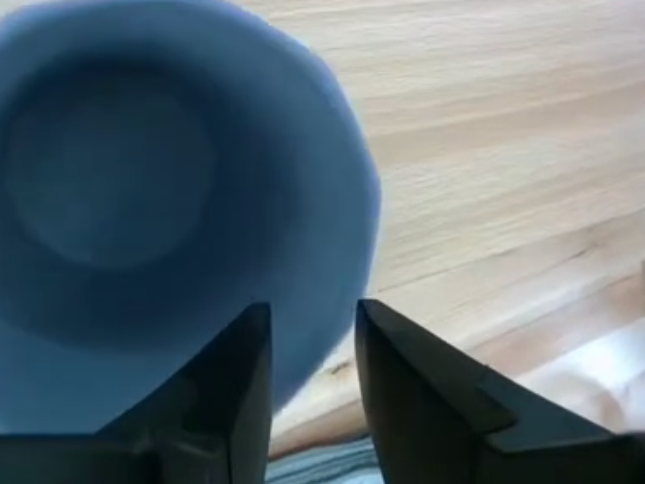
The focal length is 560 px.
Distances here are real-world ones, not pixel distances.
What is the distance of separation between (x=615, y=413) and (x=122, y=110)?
15.43 inches

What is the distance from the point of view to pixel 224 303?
0.153 meters

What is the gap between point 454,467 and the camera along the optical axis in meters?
0.067

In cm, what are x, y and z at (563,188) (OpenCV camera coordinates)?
(11.0, -2.5, 26.8)

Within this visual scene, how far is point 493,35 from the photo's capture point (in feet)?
0.748

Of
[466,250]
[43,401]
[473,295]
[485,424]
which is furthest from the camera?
[473,295]

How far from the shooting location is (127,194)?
168 mm

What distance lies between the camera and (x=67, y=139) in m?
0.157

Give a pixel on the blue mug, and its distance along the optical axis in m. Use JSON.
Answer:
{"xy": [127, 207], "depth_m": 0.169}

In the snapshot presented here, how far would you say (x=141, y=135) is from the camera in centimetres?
16.5

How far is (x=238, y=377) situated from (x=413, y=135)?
0.170 metres

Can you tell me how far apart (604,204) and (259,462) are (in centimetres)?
25.3

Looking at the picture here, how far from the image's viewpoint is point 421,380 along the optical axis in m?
0.075

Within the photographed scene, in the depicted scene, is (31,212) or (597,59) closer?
(31,212)

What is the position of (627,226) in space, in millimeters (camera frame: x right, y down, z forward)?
(184, -10, 360)

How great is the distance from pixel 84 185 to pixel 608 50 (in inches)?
9.03

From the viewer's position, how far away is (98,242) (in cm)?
16.7
